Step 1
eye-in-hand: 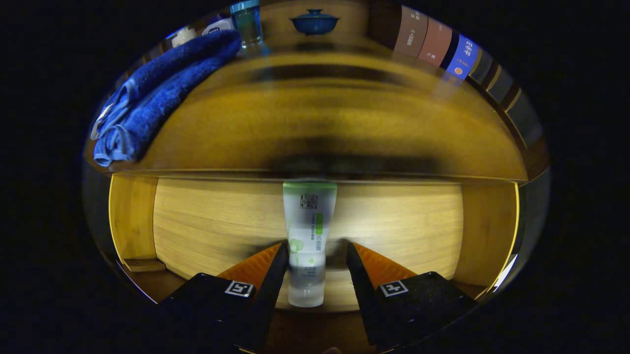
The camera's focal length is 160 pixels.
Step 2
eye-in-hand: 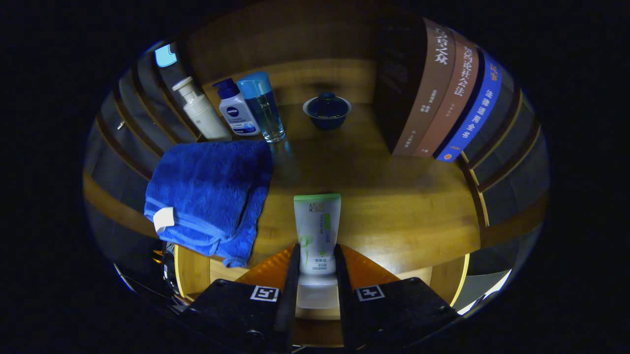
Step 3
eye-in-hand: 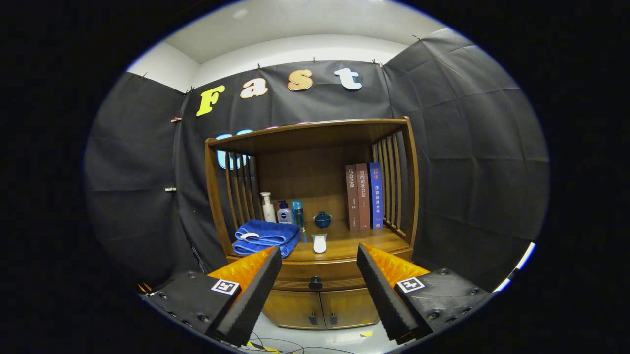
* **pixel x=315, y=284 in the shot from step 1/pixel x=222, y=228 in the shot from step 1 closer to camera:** Pixel x=315, y=284 in the shot from step 1.
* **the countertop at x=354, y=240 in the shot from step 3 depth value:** 0.464 m.
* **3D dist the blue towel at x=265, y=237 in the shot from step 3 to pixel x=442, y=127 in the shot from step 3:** 1.009 m.
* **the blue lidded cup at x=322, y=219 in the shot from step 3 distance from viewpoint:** 0.587 m.
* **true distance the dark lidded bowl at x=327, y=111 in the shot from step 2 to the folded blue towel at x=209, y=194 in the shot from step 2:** 0.199 m.
